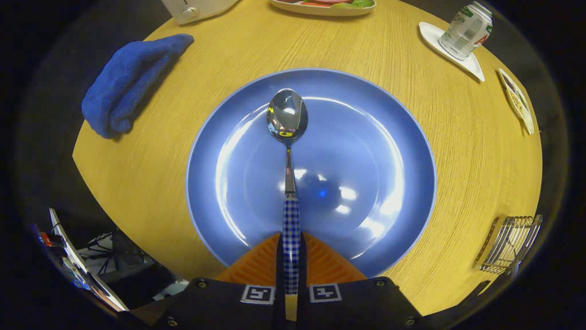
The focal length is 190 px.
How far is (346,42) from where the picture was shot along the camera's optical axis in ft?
0.632

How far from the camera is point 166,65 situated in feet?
0.583

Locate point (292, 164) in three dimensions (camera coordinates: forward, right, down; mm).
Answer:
(153, 0, 0)

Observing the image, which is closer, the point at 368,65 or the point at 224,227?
the point at 224,227

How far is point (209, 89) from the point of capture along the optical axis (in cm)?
18.7

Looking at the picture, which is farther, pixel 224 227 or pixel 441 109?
pixel 441 109

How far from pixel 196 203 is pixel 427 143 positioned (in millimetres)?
205

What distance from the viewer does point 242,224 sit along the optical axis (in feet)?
0.488

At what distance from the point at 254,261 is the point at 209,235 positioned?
0.056m

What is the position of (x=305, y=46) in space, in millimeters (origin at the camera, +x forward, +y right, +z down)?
(193, 16, -172)

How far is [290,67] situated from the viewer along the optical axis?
186 mm

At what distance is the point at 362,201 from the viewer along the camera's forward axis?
0.150 m

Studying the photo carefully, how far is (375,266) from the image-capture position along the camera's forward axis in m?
0.123

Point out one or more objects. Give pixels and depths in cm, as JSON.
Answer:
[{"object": "worktop", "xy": [162, 178], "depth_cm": 17.0}, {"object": "plate", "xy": [380, 178], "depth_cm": 15.2}, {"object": "spoon", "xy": [288, 167], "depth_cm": 15.2}]

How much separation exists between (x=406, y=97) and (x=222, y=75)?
217 millimetres

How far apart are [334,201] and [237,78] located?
18.1cm

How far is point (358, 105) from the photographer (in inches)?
6.32

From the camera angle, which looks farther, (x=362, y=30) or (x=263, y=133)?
(x=362, y=30)
